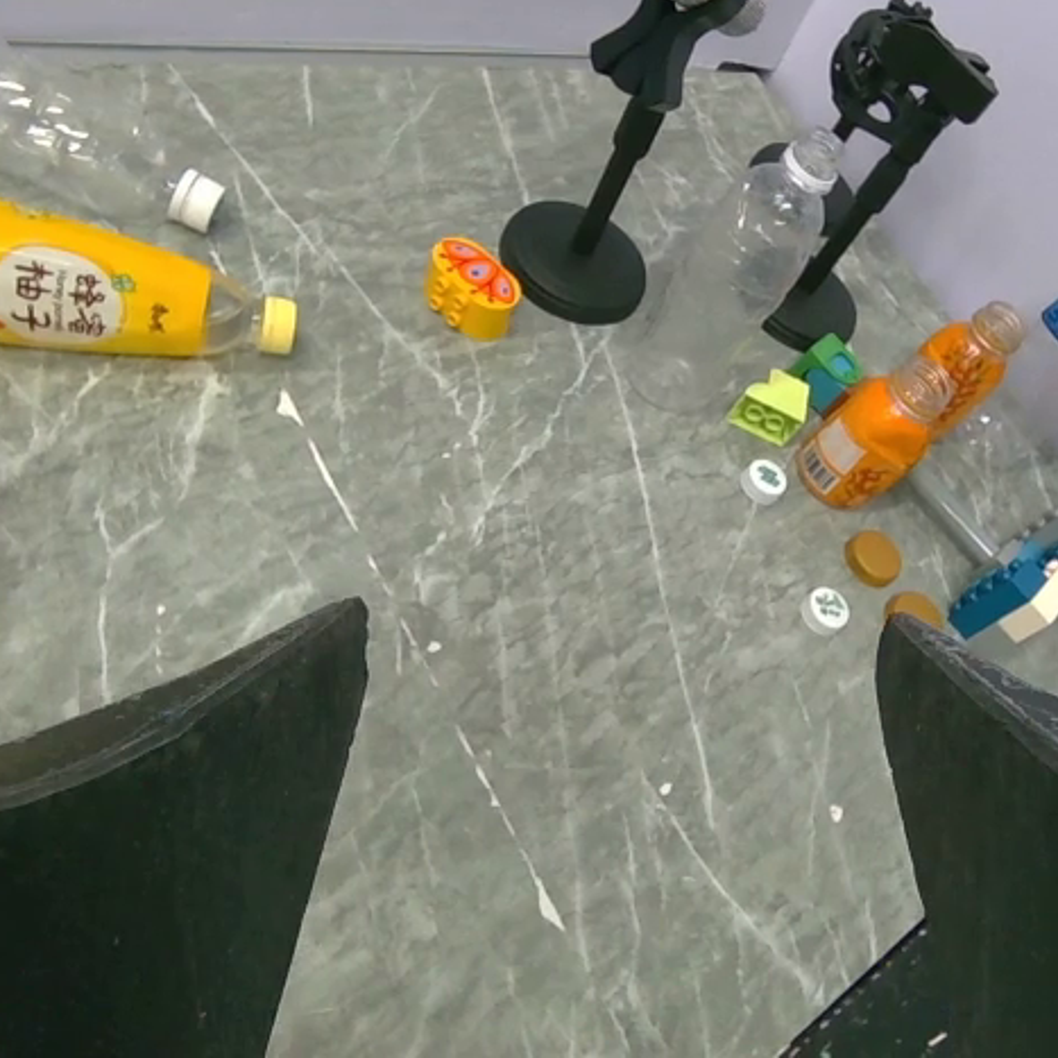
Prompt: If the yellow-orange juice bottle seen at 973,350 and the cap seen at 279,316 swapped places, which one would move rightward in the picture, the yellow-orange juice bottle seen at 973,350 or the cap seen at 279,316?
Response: the cap

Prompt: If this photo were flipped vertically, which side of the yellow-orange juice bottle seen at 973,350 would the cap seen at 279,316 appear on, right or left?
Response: left

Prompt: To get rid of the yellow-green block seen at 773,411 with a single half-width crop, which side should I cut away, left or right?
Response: right

